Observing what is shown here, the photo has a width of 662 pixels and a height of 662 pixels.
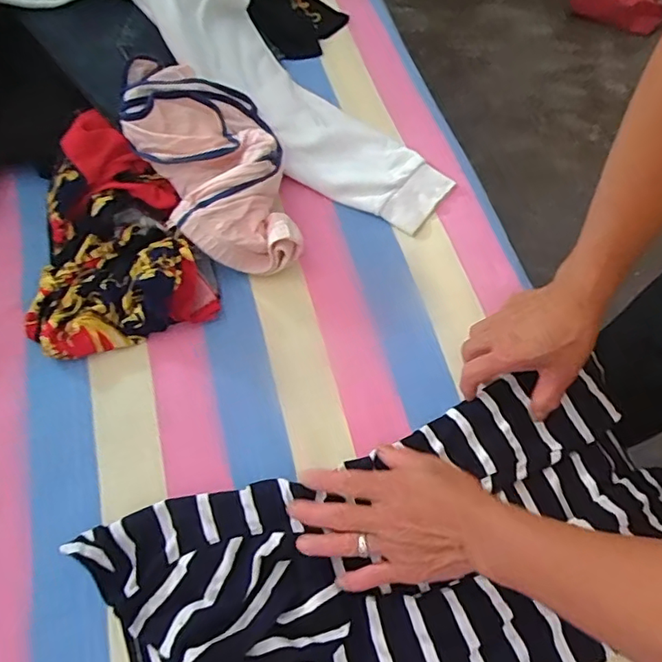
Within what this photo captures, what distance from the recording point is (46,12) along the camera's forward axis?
0.556 m

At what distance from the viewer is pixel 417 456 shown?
0.424 meters

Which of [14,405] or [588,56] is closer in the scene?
[14,405]

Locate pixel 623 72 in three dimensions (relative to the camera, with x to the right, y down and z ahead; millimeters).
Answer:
(777, -687, 1418)

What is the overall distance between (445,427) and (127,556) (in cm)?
28.8

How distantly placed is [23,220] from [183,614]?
1.441ft

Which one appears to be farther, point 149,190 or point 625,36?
point 625,36

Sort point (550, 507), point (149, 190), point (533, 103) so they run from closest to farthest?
point (550, 507), point (149, 190), point (533, 103)

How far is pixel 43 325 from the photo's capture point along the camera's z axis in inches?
19.20

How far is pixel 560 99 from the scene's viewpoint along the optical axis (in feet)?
4.647

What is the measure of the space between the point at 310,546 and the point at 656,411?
0.367 meters

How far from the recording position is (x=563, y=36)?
4.799 ft

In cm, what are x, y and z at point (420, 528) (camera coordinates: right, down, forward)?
(6.4, 14.1, 38.2)

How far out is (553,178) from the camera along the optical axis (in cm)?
134.2

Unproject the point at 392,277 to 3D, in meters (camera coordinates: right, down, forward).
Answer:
(0.065, -0.057, 0.561)

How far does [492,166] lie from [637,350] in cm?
98.3

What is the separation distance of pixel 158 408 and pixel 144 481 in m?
0.067

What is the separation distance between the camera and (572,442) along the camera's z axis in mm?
479

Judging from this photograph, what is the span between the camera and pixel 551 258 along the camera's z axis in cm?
117.8

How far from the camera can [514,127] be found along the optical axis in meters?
1.393

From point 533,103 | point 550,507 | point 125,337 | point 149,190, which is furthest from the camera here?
point 533,103

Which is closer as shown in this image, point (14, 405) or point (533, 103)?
point (14, 405)

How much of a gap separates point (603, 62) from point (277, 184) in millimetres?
1309
